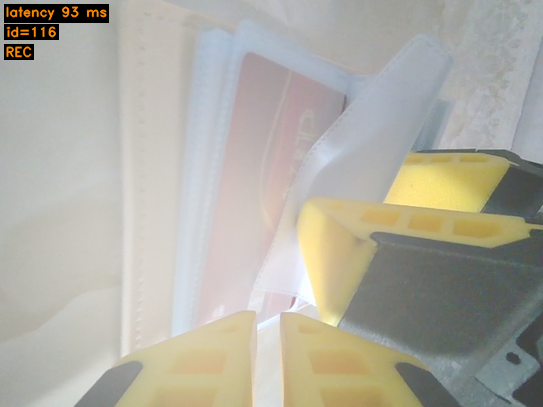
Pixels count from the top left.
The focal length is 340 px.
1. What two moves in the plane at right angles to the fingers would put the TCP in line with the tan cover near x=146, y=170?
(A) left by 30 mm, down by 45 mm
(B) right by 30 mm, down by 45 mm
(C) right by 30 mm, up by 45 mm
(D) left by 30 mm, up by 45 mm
D
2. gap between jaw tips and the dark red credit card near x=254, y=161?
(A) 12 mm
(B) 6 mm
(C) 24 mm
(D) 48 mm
D
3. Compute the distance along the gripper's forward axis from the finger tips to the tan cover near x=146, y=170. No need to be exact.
6 mm
